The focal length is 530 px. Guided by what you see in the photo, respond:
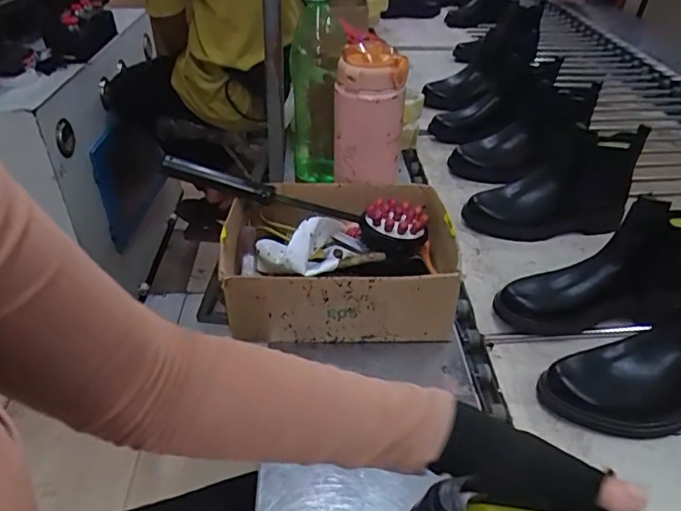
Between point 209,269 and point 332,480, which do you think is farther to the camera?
point 209,269

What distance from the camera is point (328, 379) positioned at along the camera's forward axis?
1.206ft

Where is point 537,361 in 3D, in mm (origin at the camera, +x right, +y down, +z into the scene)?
(246, 133, 661)

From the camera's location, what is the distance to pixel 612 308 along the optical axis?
0.667 metres

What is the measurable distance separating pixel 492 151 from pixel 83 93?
40.59 inches

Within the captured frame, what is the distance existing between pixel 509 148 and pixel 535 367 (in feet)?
1.496

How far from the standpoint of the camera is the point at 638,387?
546 mm

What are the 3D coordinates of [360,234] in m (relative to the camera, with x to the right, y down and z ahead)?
(0.027, -0.028, 0.726)

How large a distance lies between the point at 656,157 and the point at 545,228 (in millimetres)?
436

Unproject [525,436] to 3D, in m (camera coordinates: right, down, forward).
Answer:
(0.118, 0.116, 0.338)

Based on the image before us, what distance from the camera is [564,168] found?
0.829 meters

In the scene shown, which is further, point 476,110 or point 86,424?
point 476,110

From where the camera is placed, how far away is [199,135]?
1303 mm

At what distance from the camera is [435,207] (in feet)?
2.235

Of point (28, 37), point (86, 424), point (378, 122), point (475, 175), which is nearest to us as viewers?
point (86, 424)

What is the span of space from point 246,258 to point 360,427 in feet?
1.166

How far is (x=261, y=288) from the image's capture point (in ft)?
1.884

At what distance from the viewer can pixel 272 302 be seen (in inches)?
23.06

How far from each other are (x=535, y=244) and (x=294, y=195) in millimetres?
399

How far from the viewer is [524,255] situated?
2.683 ft

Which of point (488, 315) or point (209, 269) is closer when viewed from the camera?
point (488, 315)

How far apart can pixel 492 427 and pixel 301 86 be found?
2.049 ft

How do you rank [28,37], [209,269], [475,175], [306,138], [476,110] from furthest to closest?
[209,269], [28,37], [476,110], [475,175], [306,138]
